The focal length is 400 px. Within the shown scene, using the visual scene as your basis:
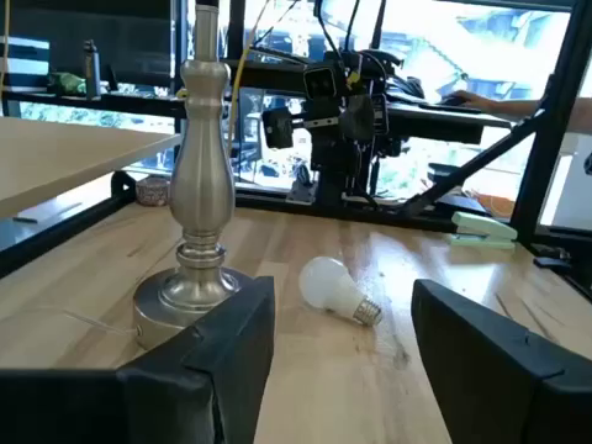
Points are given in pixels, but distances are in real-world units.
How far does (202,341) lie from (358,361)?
1.168 feet

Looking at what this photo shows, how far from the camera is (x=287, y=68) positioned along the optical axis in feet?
3.417

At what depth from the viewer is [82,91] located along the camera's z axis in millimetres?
2052

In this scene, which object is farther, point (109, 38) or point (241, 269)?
point (109, 38)

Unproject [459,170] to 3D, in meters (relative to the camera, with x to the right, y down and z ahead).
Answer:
(0.296, -0.093, 0.722)

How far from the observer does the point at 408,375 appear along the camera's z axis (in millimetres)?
380

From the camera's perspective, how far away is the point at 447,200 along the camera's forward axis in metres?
0.827

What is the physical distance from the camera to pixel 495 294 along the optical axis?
533mm

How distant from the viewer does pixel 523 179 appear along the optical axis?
71.7 centimetres

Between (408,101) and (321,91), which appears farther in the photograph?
(408,101)

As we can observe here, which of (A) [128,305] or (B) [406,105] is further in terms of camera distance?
(B) [406,105]

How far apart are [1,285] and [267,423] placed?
1.080 feet

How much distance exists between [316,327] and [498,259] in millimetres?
381

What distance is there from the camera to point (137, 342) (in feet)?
1.211

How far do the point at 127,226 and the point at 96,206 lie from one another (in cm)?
7.3

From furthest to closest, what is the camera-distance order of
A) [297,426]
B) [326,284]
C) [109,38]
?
[109,38] > [326,284] > [297,426]

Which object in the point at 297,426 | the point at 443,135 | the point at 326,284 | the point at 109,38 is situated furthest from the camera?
the point at 109,38

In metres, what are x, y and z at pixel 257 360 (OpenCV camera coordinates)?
(-0.008, 0.030, 0.086)

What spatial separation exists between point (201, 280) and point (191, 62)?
7.33 inches

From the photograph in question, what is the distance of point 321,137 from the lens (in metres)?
0.625

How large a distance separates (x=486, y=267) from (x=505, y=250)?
0.326ft

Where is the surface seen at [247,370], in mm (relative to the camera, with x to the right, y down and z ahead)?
(-10, 29, 78)

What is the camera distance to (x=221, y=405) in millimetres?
63
